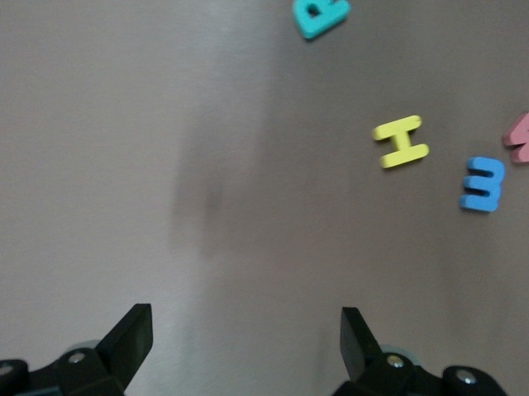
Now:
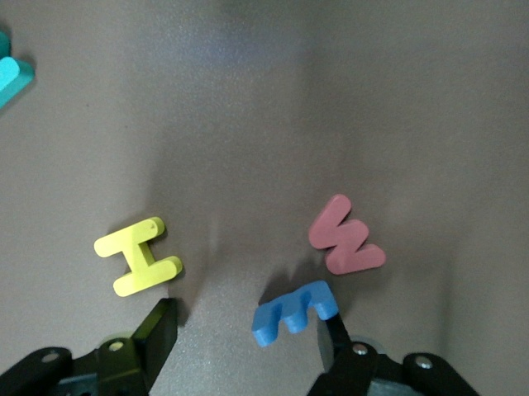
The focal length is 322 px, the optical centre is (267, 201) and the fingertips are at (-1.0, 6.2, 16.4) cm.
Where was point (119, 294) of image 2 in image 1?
[385, 166]
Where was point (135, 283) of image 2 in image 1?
[399, 158]
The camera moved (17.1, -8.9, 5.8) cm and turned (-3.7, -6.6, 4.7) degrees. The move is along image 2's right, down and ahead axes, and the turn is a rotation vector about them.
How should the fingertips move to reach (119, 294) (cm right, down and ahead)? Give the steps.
Match in image 1: (385, 166)
Lens distortion: small
With the camera's turn undone = (385, 166) rotated by (3.7, 6.6, -4.7) degrees = (426, 131)
Disparity in x = 426 - 119 = 307 px
Pixels from centre = 426 - 267 = 159 px
Depth = (focal length * move right - pixels from centre * move ahead) / disparity = (322 * 17.1 - 159 * 5.8) / 307 = (5506.2 - 922.2) / 307 = 4584 / 307 = 14.9 cm
Right of the camera = (x - centre x) * depth / focal length = (119 - 267) * 14.9 / 322 = -6.8 cm
Down from the camera = (y - centre y) * depth / focal length = (294 - 201) * 14.9 / 322 = 4.3 cm
Offset = (right, down, depth) - fingertips = (-6.8, 4.3, 14.9) - (-1.0, 6.2, 16.4) = (-5.8, -1.9, -1.5) cm
Between the fingers? no
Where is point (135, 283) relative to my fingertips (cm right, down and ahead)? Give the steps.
Match in image 1: (399, 158)
Lens distortion: small
With the camera's turn undone = (399, 158) rotated by (3.7, 6.6, -4.7) degrees = (441, 120)
Disparity in x = 441 - 135 = 306 px
Pixels from centre = 441 - 267 = 174 px
Depth = (focal length * move right - pixels from centre * move ahead) / disparity = (322 * 17.1 - 174 * 5.8) / 306 = (5506.2 - 1009.2) / 306 = 4497 / 306 = 14.7 cm
Right of the camera = (x - centre x) * depth / focal length = (135 - 267) * 14.7 / 322 = -6.0 cm
Down from the camera = (y - centre y) * depth / focal length = (283 - 201) * 14.7 / 322 = 3.7 cm
Offset = (right, down, depth) - fingertips = (-6.0, 3.7, 14.7) - (-1.0, 6.2, 16.4) = (-5.0, -2.5, -1.7) cm
Between the fingers? no
